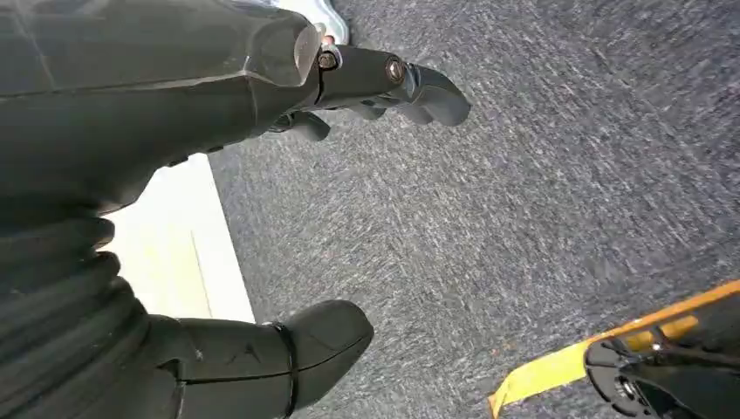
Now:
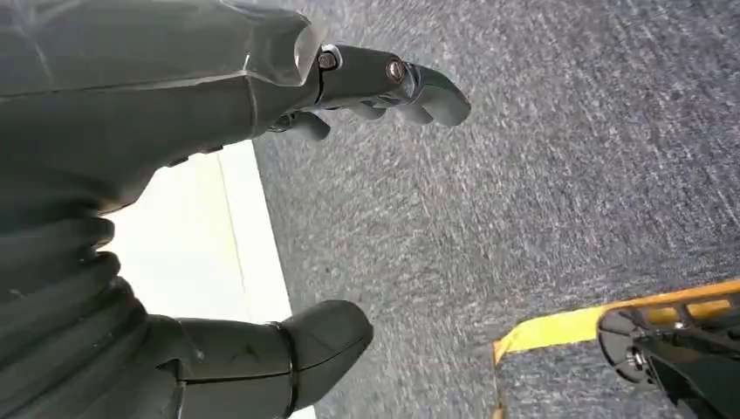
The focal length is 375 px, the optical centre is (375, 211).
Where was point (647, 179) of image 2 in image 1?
[597, 213]
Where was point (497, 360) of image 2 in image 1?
[496, 415]
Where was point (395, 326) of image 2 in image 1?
[388, 395]
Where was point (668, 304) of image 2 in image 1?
[644, 328]
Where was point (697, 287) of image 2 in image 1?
[665, 308]
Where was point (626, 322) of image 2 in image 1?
[610, 353]
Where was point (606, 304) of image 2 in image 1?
[587, 338]
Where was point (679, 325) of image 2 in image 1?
[656, 346]
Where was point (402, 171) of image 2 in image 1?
[376, 235]
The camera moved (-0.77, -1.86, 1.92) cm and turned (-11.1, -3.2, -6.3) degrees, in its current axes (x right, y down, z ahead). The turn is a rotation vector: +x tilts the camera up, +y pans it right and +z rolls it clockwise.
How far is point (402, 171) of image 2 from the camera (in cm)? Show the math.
Match in image 1: (376, 235)
Lens distortion: small
Corrected for the turn = (376, 235) rotated by (11.1, 3.2, 6.3) degrees = (398, 163)
Parallax in y = 163 - 171 = -8 px, too small to triangulate
Estimated depth ≈ 78.3 cm
